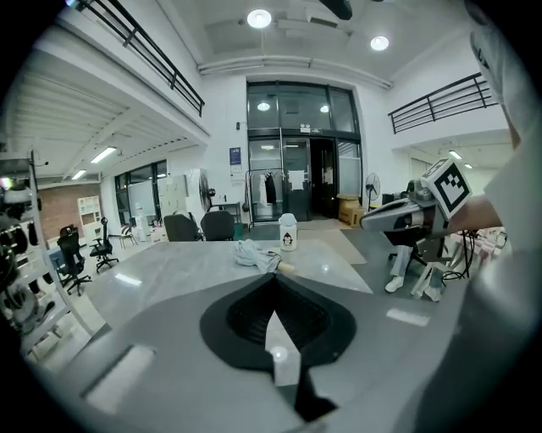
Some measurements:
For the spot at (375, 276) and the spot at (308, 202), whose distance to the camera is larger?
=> The spot at (308, 202) is the more distant one.
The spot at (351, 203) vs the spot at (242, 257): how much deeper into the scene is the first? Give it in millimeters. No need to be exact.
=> Around 2611 millimeters, I think.
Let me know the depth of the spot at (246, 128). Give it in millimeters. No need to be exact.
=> 2935 millimeters, roughly.
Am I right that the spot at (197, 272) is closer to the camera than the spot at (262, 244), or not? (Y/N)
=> Y.
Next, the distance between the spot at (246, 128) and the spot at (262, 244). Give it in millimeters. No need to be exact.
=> Estimated: 3310 millimeters.
